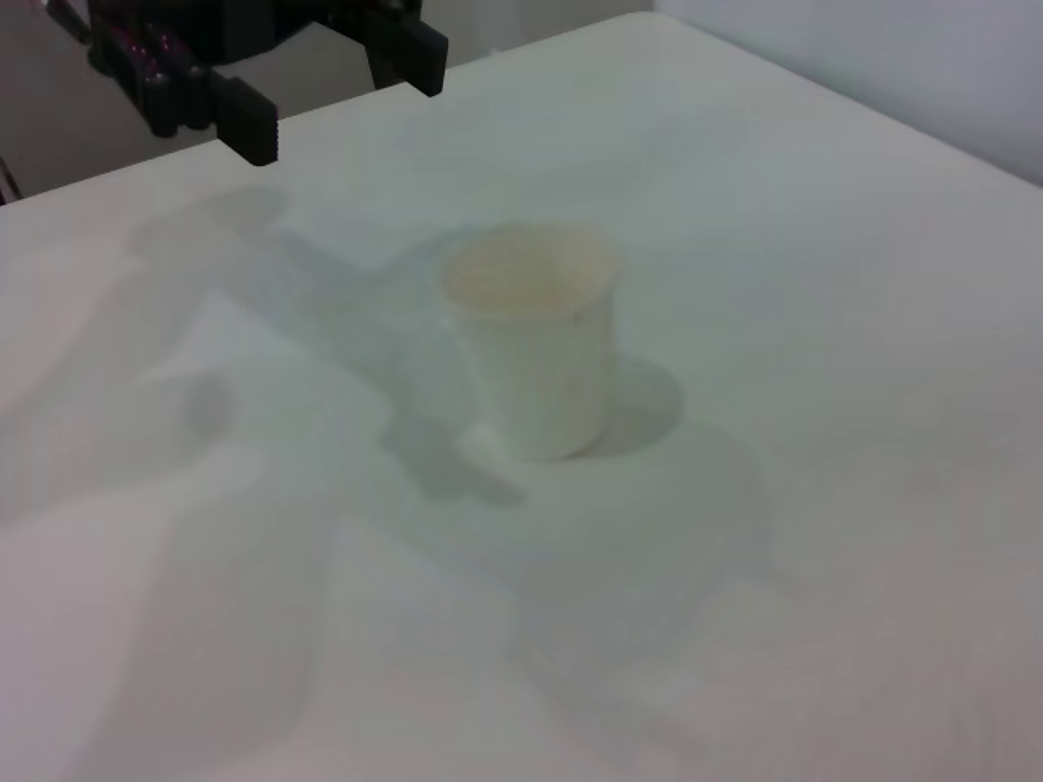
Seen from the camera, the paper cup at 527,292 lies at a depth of 42.3 centimetres.
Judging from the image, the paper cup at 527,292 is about 9.8 centimetres long.
